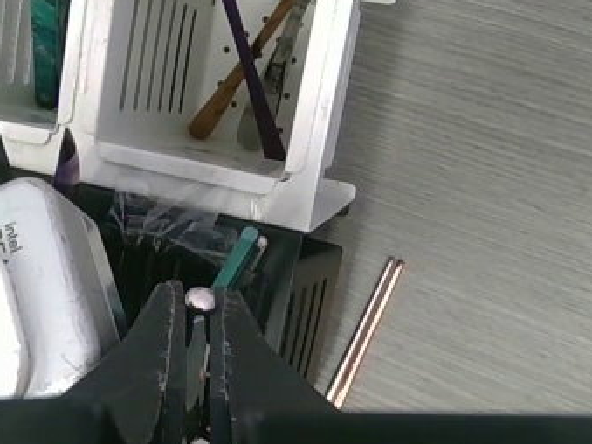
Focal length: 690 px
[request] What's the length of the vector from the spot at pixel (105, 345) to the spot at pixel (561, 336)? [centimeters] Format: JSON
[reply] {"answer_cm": 28.7}
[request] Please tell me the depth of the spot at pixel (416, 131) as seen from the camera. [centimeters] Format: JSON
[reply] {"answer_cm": 35.3}
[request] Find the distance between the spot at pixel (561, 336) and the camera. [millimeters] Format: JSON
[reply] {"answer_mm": 351}
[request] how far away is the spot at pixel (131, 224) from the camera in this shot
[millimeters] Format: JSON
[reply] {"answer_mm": 244}
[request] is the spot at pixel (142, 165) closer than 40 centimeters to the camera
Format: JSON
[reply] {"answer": true}
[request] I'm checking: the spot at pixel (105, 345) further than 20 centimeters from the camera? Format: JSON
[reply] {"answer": false}
